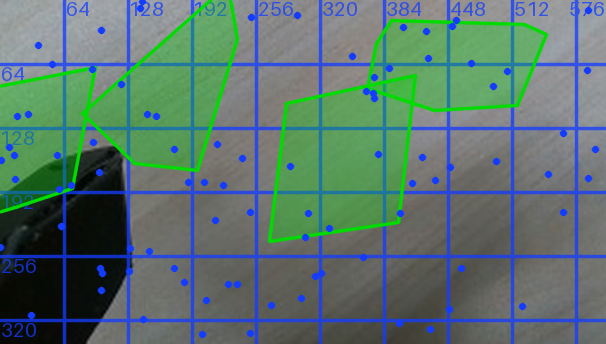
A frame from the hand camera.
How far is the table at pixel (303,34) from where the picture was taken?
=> 4.5in.
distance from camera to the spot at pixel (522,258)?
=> 4.6in.
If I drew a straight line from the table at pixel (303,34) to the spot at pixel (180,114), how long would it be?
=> 1.3in.
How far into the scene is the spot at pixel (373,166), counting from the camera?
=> 4.5in.
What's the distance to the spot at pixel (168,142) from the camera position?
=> 4.6in.
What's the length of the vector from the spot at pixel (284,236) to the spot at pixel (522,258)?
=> 2.2in.
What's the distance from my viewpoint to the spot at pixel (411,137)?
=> 4.5in.
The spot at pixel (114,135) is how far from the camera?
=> 4.6in.
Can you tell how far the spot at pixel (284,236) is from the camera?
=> 4.6in.
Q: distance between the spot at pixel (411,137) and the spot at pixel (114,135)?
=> 2.6in.
